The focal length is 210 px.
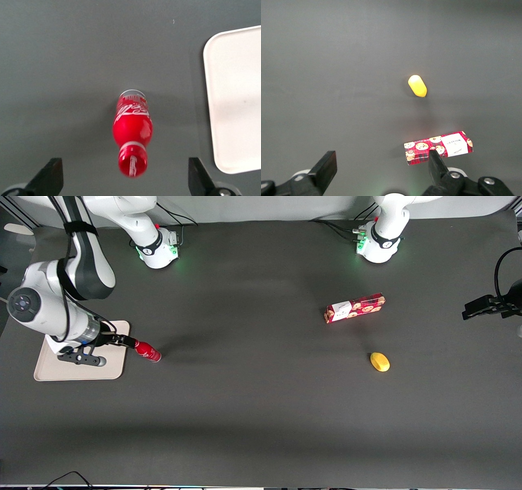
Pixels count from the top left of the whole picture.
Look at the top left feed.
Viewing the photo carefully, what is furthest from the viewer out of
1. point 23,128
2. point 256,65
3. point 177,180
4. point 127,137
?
point 177,180

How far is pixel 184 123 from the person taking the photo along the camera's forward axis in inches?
15.27

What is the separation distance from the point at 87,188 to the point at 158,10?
351 mm

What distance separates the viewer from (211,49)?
0.35m

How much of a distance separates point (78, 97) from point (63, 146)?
0.10 m

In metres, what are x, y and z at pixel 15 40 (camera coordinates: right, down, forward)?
(-0.187, -0.094, 0.348)

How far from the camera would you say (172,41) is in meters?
0.35

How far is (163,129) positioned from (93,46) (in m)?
0.19

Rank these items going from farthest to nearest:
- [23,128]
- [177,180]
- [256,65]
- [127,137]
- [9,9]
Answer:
[177,180], [23,128], [256,65], [9,9], [127,137]

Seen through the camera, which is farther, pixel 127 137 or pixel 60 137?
pixel 60 137

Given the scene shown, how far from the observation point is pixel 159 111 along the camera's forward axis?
382mm

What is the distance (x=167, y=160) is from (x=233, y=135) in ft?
0.43

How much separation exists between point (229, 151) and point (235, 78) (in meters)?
0.14

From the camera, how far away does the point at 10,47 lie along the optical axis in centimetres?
35.1

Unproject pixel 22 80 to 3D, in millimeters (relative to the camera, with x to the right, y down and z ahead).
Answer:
(-184, -29, 366)

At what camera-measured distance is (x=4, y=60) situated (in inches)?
14.03

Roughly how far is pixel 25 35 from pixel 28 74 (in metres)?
0.06

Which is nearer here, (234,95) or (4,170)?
(234,95)

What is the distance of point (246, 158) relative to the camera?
40.6 cm

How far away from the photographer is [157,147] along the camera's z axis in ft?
1.31

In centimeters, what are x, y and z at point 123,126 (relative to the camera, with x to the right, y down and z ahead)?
(-0.8, 3.2, 24.7)

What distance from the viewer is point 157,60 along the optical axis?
0.36 meters
